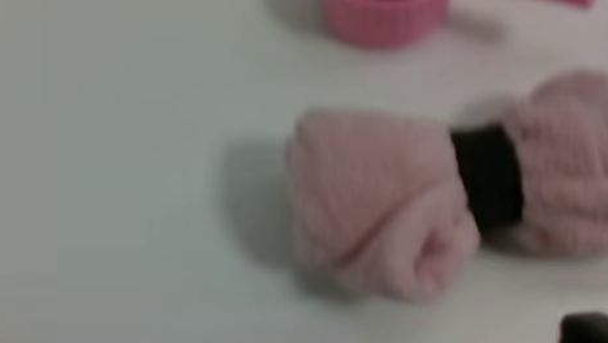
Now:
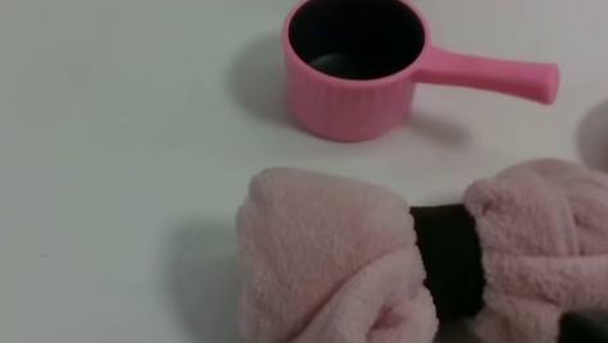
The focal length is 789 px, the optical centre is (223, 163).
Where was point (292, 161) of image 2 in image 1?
[332, 75]
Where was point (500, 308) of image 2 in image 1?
[539, 223]
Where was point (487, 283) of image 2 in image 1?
[526, 203]
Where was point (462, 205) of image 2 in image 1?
[501, 128]
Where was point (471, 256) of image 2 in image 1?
[511, 179]
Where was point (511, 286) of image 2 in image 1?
[549, 204]
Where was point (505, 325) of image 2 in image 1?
[544, 237]
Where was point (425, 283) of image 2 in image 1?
[467, 205]
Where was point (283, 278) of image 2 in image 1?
[333, 215]
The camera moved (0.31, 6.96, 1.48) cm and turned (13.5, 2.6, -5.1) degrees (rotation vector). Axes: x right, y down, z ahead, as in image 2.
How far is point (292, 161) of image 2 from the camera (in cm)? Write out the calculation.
Same point in image 1: (332, 75)
Lens distortion: small
Corrected for the turn = (332, 75) rotated by (-13.5, -2.6, 5.1) degrees = (295, 270)
Shift in y = 270 − 161 = 109 px
Pixels from centre = 270 − 163 = 107 px
Depth = (focal length × move down − pixels from centre × move ahead) ÷ shift = (789 × 6.96 − 107 × 1.48) ÷ 109 = (5491.44 − 158.36) ÷ 109 = 5333.08 ÷ 109 = 48.9 cm
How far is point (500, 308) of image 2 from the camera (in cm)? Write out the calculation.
Same point in image 1: (539, 223)
Lens distortion: small
Corrected for the turn = (539, 223) rotated by (-13.5, -2.6, 5.1) degrees = (498, 442)
Shift in y = 442 − 308 = 134 px
Pixels from centre = 442 − 163 = 279 px
Depth = (focal length × move down − pixels from centre × move ahead) ÷ shift = (789 × 6.96 − 279 × 1.48) ÷ 134 = (5491.44 − 412.92) ÷ 134 = 5078.52 ÷ 134 = 37.9 cm
